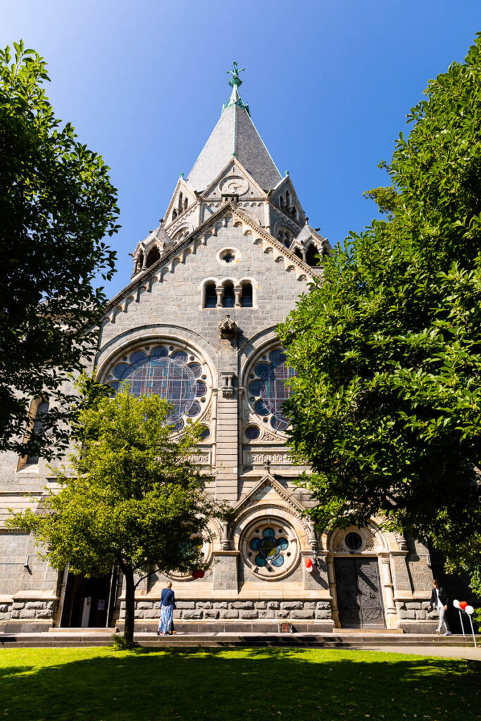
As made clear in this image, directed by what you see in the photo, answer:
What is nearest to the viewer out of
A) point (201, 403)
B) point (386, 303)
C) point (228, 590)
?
point (386, 303)

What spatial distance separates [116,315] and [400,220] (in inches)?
655

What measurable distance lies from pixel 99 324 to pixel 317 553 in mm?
13310

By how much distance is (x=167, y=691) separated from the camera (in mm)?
9047

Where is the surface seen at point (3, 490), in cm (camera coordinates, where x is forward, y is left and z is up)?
(2141, 1039, -569)

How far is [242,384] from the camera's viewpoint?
23.5m

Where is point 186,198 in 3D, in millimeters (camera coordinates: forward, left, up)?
(41531, 4546, 13729)

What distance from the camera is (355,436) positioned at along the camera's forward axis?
11.1 metres

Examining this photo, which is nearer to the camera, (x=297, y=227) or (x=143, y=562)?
(x=143, y=562)

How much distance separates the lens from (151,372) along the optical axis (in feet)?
79.6

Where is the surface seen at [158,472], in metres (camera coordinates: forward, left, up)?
(15.33, 2.58, -3.50)

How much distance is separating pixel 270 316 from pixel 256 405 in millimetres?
4813

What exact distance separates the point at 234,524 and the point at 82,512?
8.06m

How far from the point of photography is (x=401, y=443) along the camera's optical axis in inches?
420

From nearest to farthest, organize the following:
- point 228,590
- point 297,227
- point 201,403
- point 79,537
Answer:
point 79,537 → point 228,590 → point 201,403 → point 297,227

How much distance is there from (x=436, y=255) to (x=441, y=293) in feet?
3.16

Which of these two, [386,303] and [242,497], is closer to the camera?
[386,303]

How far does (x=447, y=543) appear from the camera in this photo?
17.5 m

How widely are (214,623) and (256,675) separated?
28.4ft

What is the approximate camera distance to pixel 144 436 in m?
15.8

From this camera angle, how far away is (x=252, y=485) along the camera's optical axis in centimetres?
2134

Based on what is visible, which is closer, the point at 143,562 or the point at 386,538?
the point at 143,562

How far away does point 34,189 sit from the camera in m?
10.7
